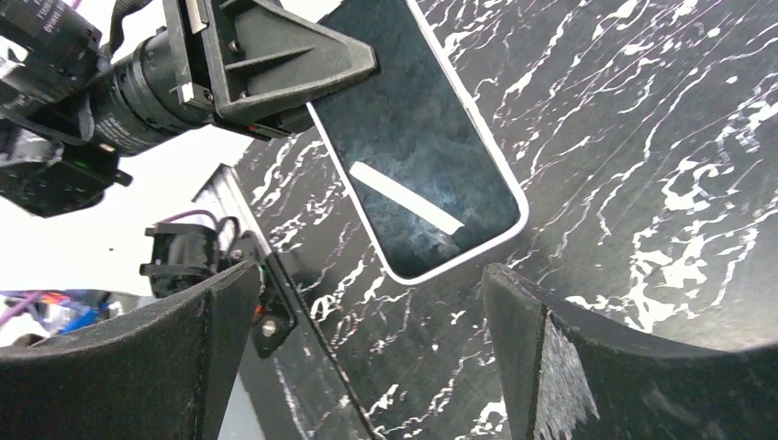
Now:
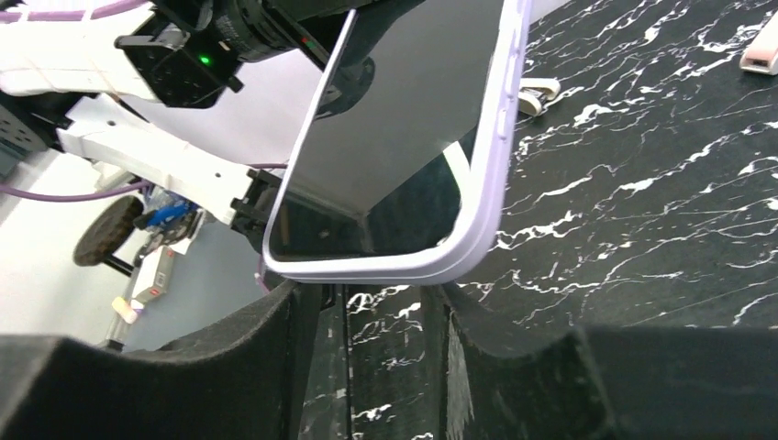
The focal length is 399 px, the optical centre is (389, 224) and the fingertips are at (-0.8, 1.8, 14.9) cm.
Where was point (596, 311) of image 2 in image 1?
[537, 203]
